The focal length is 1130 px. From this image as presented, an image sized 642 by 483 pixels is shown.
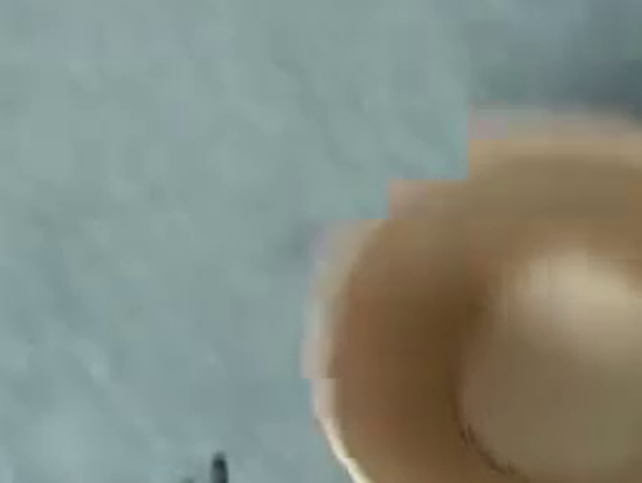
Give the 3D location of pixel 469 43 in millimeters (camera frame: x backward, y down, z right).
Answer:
(-264, -46, 34)

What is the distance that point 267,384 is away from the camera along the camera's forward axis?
25.8 centimetres

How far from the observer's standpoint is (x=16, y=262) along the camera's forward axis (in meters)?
0.274

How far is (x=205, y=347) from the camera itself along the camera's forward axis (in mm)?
262

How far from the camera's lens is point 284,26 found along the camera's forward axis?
27.3 centimetres

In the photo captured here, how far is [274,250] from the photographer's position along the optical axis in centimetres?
26.2

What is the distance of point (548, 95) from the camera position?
0.850 feet

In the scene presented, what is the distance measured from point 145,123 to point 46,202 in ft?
0.102

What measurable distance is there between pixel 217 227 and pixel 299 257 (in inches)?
0.83

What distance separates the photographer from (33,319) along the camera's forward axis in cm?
27.1

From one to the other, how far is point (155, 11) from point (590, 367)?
134mm

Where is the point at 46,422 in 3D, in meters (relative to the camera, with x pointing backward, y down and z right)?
(-0.267, 0.043, -0.065)

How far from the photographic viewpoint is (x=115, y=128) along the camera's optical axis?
0.275 meters

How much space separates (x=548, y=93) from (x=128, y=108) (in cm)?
10.0

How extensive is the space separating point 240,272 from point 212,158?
0.029 m

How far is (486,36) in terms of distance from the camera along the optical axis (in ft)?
0.867

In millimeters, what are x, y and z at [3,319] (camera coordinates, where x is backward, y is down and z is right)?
(-272, 19, -76)
